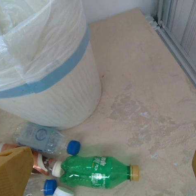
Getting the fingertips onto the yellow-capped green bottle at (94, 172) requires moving 4 cm to the left, 20 cm down and 14 cm forward.
